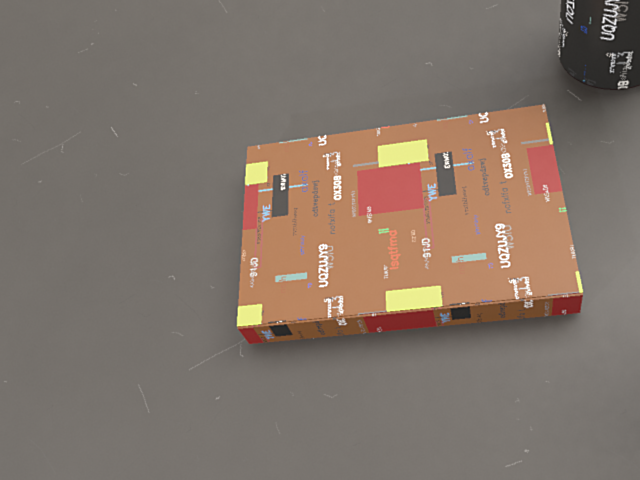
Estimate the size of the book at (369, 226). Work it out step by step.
True span ~ 17.8 cm
Endpoints: (242, 239), (565, 208)
Apparent span = sqrt((565 - 242)**2 + (239 - 208)**2) = 324 px
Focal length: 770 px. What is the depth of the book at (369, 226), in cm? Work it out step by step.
Distance from the camera = focal length * true span / apparent span = 770 * 17.8 / 324 = 42.3 cm
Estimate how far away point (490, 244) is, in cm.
40.2
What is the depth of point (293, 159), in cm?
46.0
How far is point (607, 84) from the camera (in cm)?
45.4
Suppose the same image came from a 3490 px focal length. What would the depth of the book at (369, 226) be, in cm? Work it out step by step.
Distance from the camera = focal length * true span / apparent span = 3490 * 17.8 / 324 = 191.7 cm
